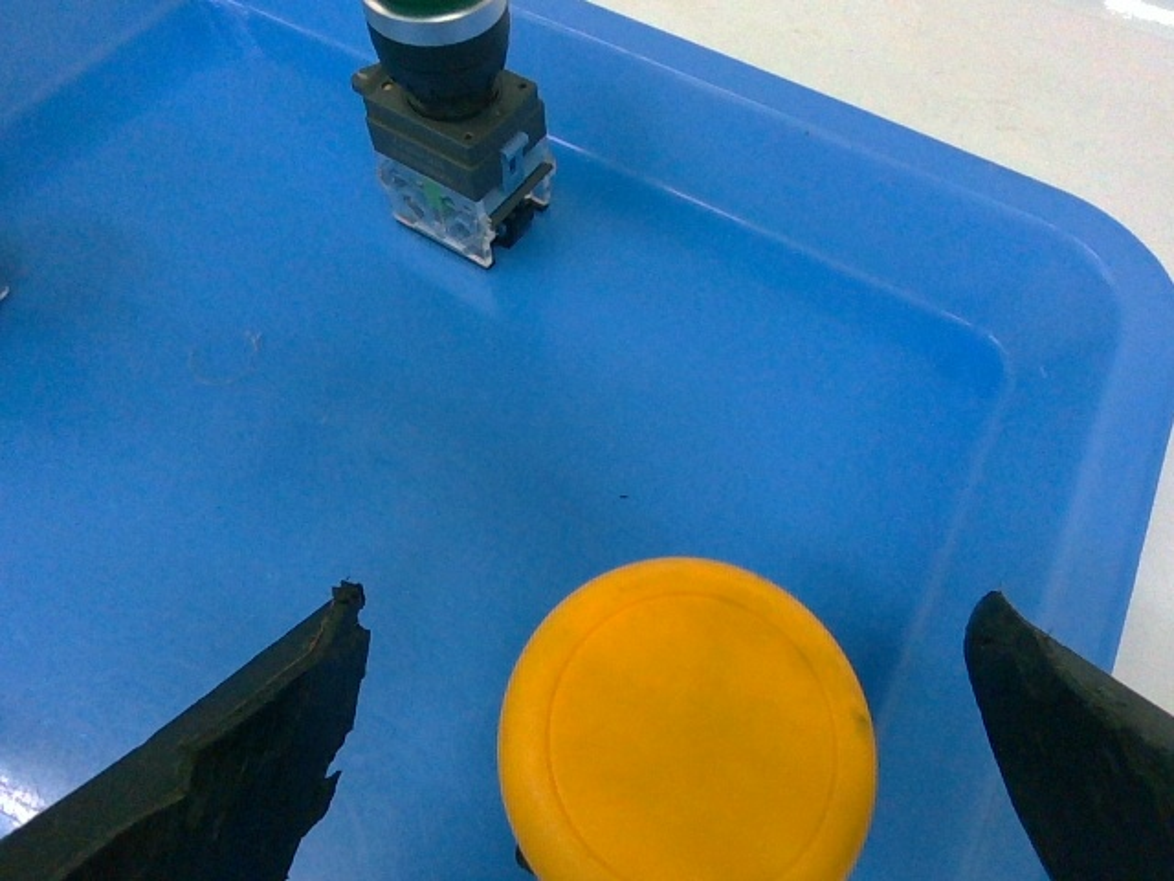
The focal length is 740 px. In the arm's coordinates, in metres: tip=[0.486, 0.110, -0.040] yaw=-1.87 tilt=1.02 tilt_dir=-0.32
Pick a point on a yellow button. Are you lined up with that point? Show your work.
Yellow button: pixel (685, 718)
Spot straight below the gripper: (661, 627)
Error right in the image ≈ 0.000 m
Error up in the image ≈ -0.016 m
Image right, in the arm's axes = (cos(yaw), sin(yaw)) = (cos(-1.87), sin(-1.87)) = (-0.295, -0.956)
Image up, in the arm's axes = (-sin(yaw), cos(yaw)) = (0.956, -0.295)
Move = error right · image right + error up · image up = 0.000 · (-0.295, -0.956) + (-0.016) · (0.956, -0.295) = (-0.015, 0.005) m
New position = tip + move = (0.486, 0.110) + (-0.015, 0.005) = (0.471, 0.115) m
Length of the move = √((-0.015)² + 0.005²) = 0.016 m
Lined up (within 0.02 m)? 0.016 < 0.02, so yes
